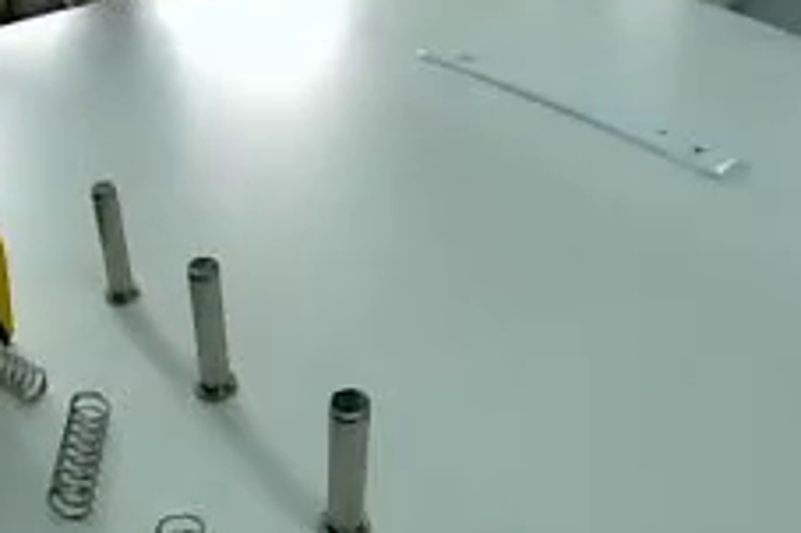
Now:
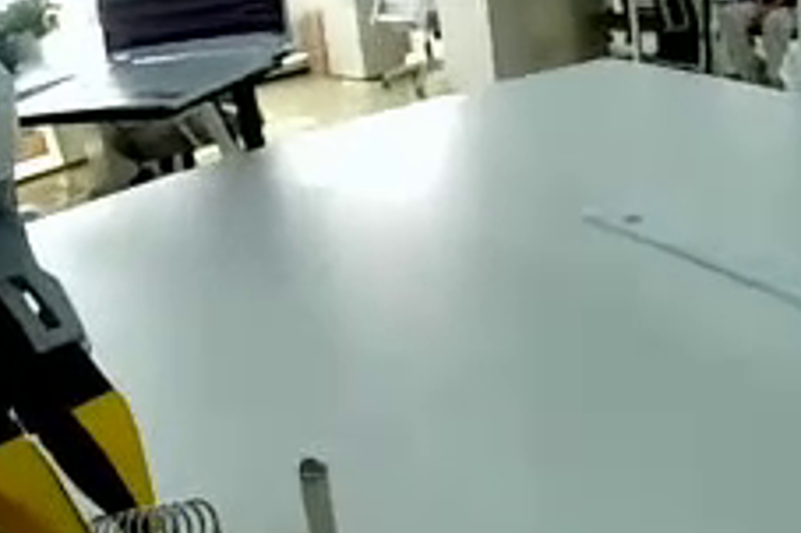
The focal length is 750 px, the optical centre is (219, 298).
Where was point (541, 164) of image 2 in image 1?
[392, 17]
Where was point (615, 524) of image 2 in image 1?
[403, 278]
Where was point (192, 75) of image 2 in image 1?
out of view
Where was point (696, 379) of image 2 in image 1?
[504, 180]
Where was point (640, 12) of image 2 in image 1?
out of view
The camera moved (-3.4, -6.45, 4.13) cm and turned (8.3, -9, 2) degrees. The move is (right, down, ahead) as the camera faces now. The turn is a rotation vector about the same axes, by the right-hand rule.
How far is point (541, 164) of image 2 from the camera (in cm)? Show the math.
Match in image 1: (392, 17)
Lens distortion: too large to triangulate
Estimated depth ≈ 70.8 cm
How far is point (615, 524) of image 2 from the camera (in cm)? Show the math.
Match in image 1: (403, 278)
Lens distortion: too large to triangulate
Estimated depth ≈ 29.1 cm
